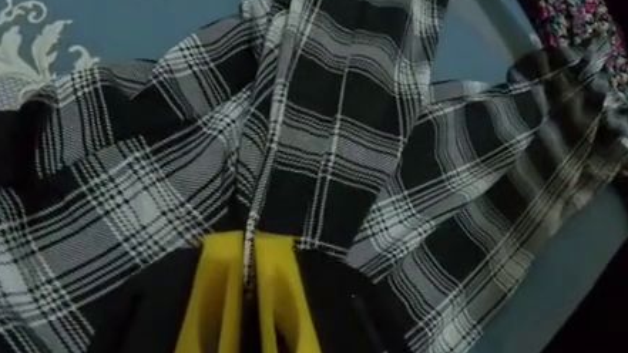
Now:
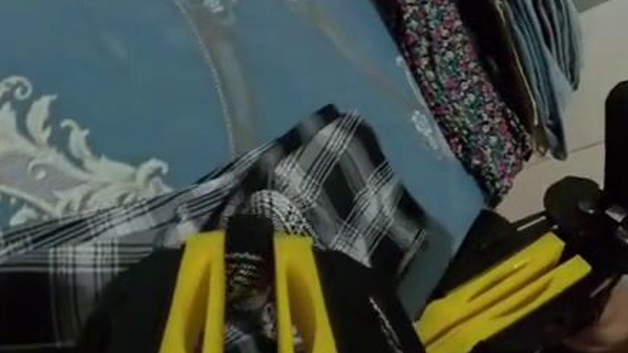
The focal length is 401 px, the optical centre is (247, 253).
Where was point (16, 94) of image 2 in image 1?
[29, 18]
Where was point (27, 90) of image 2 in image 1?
[42, 14]
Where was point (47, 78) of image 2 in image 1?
[66, 3]
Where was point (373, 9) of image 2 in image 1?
out of view
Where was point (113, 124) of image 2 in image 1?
[126, 52]
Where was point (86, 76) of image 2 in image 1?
[112, 1]
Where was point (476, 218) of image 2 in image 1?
[619, 248]
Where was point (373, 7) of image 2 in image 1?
out of view
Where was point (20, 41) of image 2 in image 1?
out of view
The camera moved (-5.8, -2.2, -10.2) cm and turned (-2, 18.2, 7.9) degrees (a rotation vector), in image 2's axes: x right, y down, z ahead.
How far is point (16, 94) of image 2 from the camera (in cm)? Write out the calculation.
Same point in image 1: (29, 18)
Lens distortion: too large to triangulate
Estimated depth ~ 25.7 cm
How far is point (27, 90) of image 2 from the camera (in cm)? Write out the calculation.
Same point in image 1: (42, 14)
Lens distortion: too large to triangulate
Estimated depth ~ 26.3 cm
